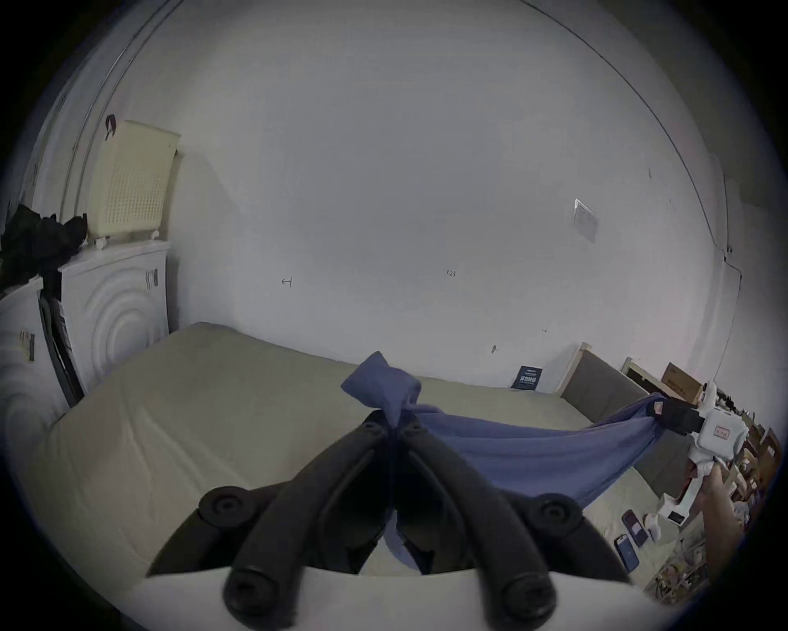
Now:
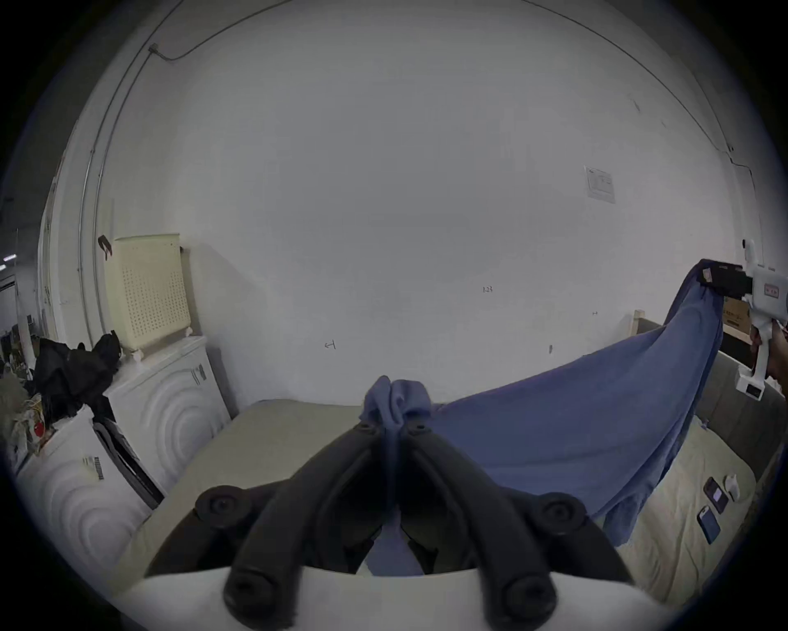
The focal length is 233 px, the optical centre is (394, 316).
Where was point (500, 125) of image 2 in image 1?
[513, 137]
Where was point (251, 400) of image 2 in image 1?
[194, 318]
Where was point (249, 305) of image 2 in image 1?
[222, 223]
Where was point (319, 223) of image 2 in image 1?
[316, 164]
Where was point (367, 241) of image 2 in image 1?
[355, 193]
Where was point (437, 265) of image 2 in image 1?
[411, 236]
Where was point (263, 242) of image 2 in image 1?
[257, 166]
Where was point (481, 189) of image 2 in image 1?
[474, 183]
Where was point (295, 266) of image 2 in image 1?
[279, 197]
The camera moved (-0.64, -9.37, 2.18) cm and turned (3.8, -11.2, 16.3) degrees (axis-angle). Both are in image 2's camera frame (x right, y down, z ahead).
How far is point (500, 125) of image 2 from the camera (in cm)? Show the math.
Same point in image 1: (513, 137)
Lens distortion: too large to triangulate
Depth by eye: about 67.9 cm
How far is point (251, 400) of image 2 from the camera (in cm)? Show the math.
Same point in image 1: (194, 318)
Lens distortion: too large to triangulate
Depth by eye: about 101.0 cm
